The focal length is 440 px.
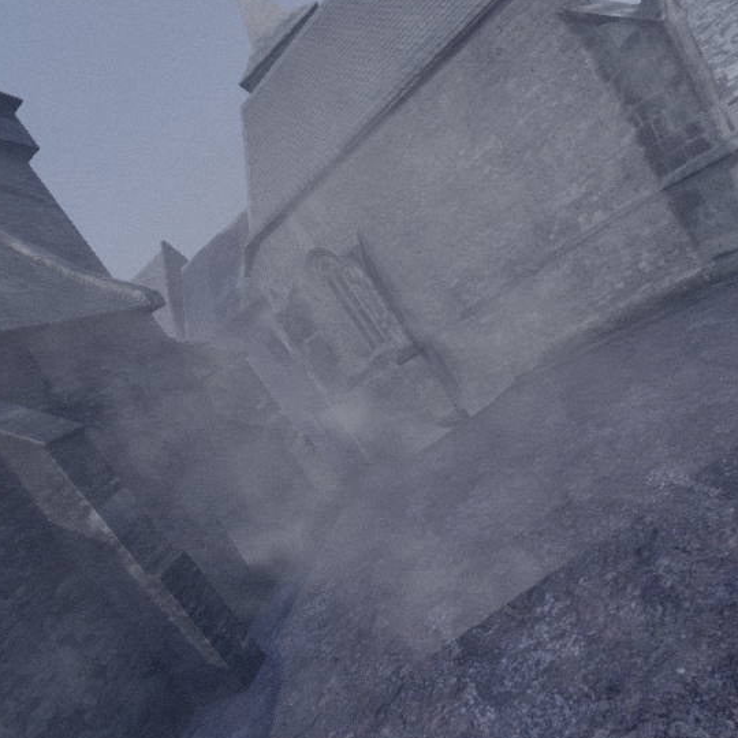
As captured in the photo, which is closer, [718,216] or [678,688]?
[678,688]

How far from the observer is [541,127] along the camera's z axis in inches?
390

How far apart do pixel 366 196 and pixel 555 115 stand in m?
4.80

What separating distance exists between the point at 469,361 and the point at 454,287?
6.86ft

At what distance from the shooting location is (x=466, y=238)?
1134 centimetres

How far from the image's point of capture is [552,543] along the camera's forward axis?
213 inches

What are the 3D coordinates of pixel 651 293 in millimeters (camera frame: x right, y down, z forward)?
(6573, -1747, 10077)

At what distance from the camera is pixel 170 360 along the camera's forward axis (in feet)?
35.0

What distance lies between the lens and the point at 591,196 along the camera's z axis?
9982mm

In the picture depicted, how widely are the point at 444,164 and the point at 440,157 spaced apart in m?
0.19

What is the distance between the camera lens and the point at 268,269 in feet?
46.3

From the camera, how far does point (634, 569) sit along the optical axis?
4.33 metres

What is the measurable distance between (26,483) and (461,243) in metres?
10.2

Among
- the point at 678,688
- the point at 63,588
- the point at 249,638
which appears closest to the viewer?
the point at 678,688

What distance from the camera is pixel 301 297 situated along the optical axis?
45.2 ft

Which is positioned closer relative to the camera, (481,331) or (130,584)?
(130,584)

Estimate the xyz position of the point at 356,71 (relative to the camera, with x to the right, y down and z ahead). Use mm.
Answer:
(-327, -7963, 12119)

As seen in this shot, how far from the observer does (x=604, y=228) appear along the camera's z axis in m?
9.94

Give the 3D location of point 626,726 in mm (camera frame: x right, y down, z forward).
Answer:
(1949, 2703, 3143)

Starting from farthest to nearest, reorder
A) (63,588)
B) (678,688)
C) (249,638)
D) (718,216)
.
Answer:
(718,216)
(249,638)
(63,588)
(678,688)

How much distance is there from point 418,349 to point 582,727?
8869 mm

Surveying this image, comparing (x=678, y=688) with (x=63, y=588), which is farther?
(x=63, y=588)

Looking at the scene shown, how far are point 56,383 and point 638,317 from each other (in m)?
12.4
